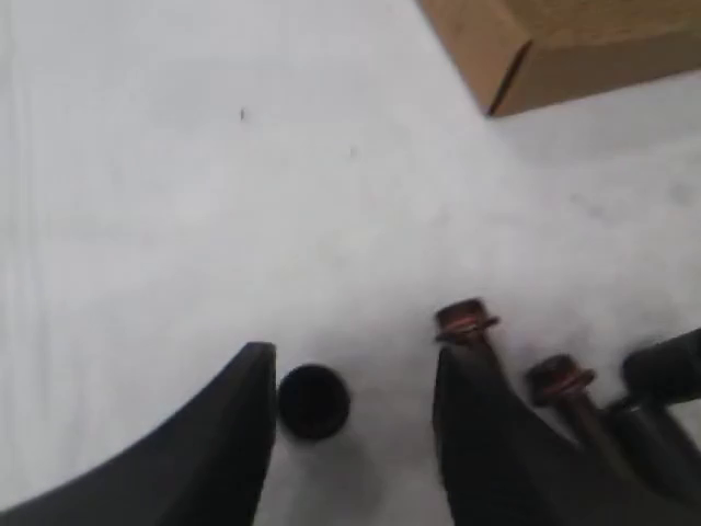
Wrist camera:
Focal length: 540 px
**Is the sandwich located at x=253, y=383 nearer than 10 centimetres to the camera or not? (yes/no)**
Not in view.

**Is there a cardboard box in view? (yes/no)**
Yes.

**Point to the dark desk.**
Not in the image.

